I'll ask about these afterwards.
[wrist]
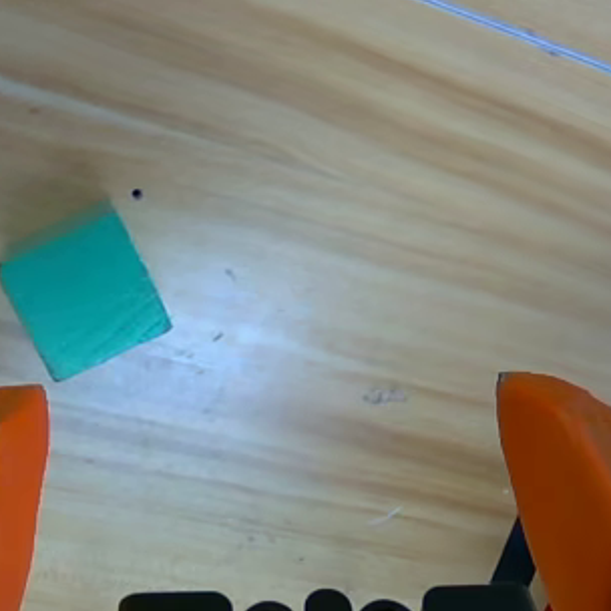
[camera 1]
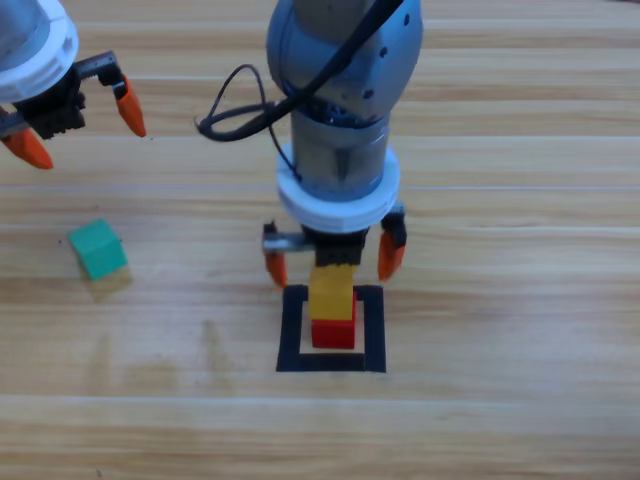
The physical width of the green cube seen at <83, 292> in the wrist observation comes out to 4.1 centimeters.
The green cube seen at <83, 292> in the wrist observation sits 23.6 centimeters from the camera.
